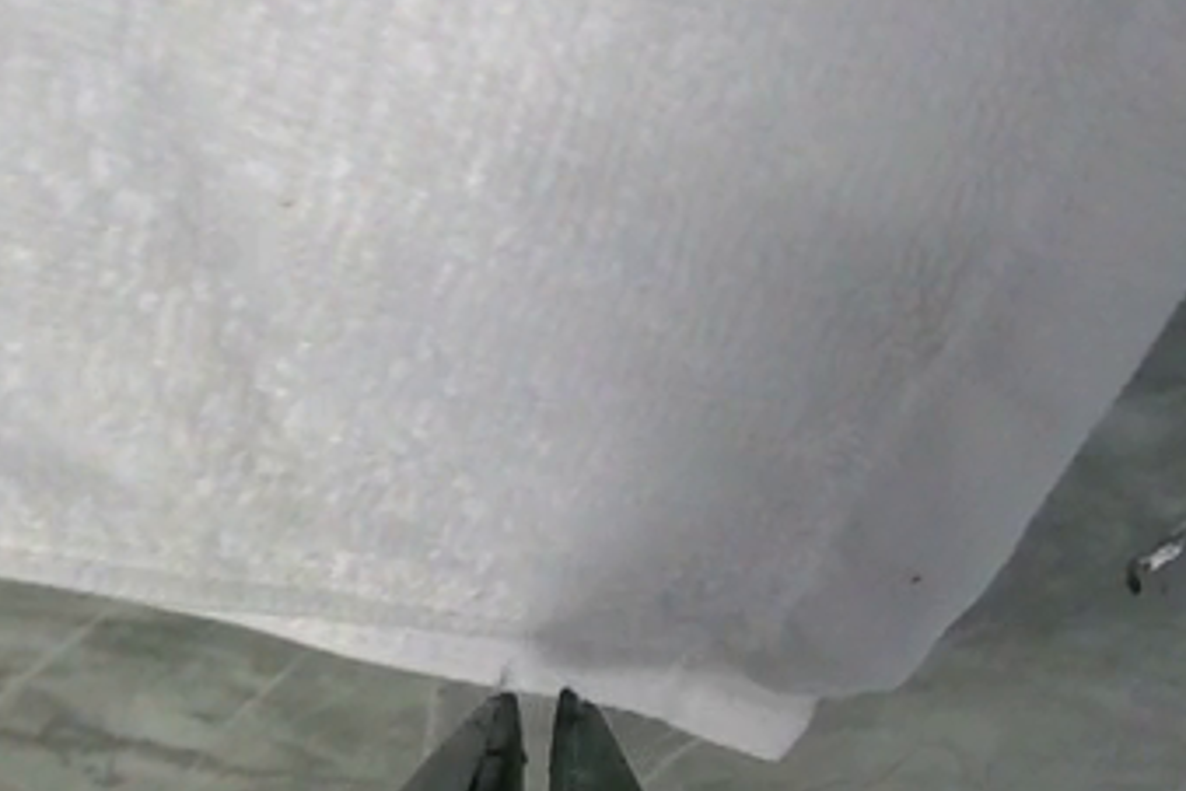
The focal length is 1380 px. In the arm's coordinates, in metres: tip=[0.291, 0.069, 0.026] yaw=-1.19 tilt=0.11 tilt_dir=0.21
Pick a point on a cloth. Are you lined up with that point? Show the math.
Cloth: at (523, 208)
Going straight down, the gripper lands at: (537, 650)
Gap right in the image ≈ 0.001 m
Gap up in the image ≈ 0.058 m
Image right, in the arm's axes = (cos(yaw), sin(yaw)) = (cos(-1.19), sin(-1.19)) = (0.372, -0.928)
Image up, in the arm's axes = (-sin(yaw), cos(yaw)) = (0.928, 0.372)
Move = gap right × image right + gap up × image up = 0.001 × (0.372, -0.928) + 0.058 × (0.928, 0.372) = (0.054, 0.021) m
Goal = tip + move = (0.291, 0.069) + (0.054, 0.021) = (0.345, 0.090) m
Length of the move = √(0.054² + 0.021²) = 0.058 m
Lined up (within 0.02 m)? 0.058 ≥ 0.02, so no
